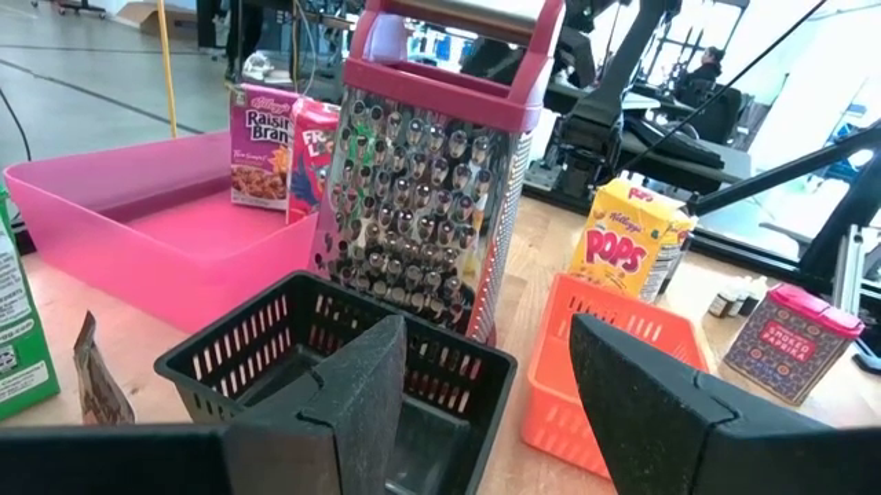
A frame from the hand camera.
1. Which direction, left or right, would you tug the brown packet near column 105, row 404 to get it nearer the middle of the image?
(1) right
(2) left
1
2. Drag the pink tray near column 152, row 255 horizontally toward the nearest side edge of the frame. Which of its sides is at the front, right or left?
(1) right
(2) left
2
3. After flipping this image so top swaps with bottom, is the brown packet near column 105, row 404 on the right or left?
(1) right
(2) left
2
